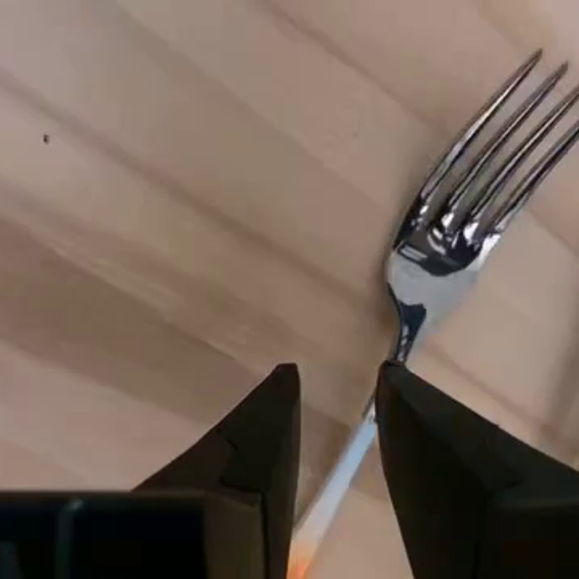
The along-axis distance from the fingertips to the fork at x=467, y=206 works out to 1.8 cm.
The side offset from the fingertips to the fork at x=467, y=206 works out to 2.7 cm right.
